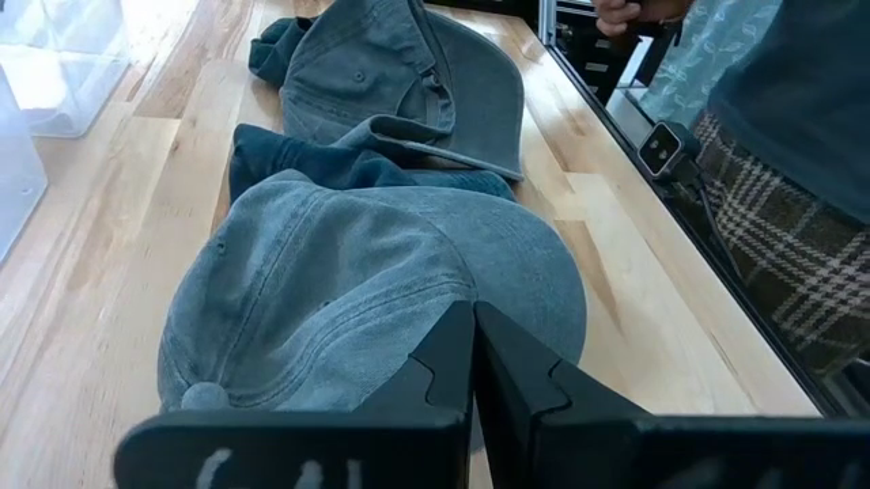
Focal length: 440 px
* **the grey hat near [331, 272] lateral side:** Left
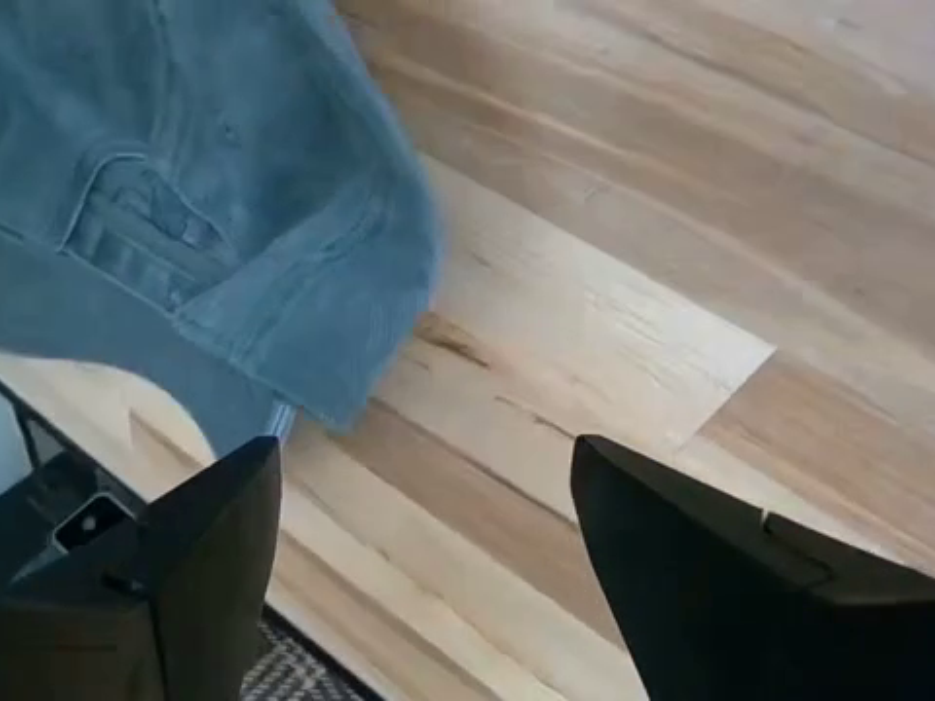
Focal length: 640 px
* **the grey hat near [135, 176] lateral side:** Left
